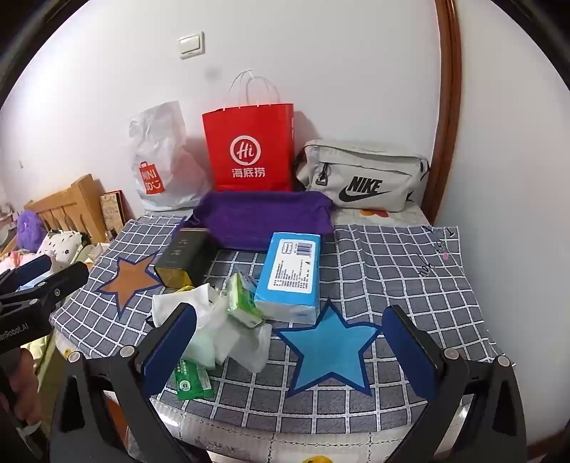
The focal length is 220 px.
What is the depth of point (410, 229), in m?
0.51
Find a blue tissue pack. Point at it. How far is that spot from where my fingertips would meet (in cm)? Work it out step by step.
Where the fingertips would meet: at (291, 302), depth: about 12.9 cm
Blue tissue pack: at (288, 288), depth: about 31.3 cm
Forward = object depth - fingertip depth = 31.3 - 12.9 = 18.4 cm
Right of the fingertips: about -0.3 cm
Down from the fingertips: about 3.0 cm
Total distance = sqrt(forward^2 + right^2 + down^2) = sqrt(18.4^2 + (-0.3)^2 + 3.0^2) = 18.6 cm
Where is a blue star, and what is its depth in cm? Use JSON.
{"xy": [329, 349], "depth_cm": 28.7}
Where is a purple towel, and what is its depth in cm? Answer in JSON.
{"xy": [242, 220], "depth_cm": 54.8}
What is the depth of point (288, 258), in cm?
36.1
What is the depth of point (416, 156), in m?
0.51
